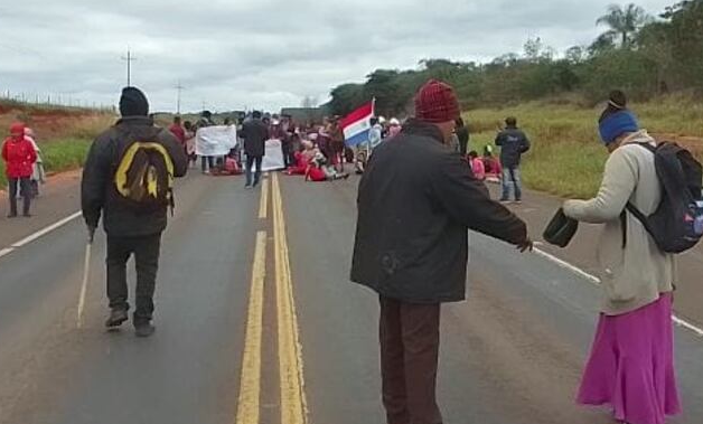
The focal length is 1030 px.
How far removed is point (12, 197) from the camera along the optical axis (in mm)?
18416

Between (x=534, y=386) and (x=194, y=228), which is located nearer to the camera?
(x=534, y=386)

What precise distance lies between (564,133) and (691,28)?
26801 mm

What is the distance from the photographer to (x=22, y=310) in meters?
9.46

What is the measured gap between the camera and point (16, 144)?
1790cm

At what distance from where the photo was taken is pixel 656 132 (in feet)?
124

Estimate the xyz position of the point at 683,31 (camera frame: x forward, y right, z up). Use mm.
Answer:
(62805, 20126, 10932)

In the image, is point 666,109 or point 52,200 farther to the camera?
point 666,109

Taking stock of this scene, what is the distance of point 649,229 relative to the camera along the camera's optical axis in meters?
5.53

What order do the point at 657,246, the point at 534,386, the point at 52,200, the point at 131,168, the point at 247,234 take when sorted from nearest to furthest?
the point at 657,246 → the point at 534,386 → the point at 131,168 → the point at 247,234 → the point at 52,200

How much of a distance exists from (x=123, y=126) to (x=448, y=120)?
3645mm

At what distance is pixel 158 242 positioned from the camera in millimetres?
8516

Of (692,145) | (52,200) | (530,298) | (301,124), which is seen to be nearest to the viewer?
(530,298)

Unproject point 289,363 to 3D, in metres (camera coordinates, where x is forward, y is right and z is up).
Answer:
(7.29, -0.44, -1.08)

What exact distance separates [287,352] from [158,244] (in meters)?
1.65

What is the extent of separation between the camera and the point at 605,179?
5.58m

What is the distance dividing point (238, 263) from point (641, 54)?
62471 millimetres

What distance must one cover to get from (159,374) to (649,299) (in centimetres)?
334

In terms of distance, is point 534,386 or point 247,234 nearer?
point 534,386

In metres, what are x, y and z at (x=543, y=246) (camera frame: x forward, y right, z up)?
(14.19, 2.64, -0.48)

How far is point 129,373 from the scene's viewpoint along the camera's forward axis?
7.09 m

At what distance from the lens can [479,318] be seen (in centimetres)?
914

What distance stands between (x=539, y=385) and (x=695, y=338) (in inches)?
86.9
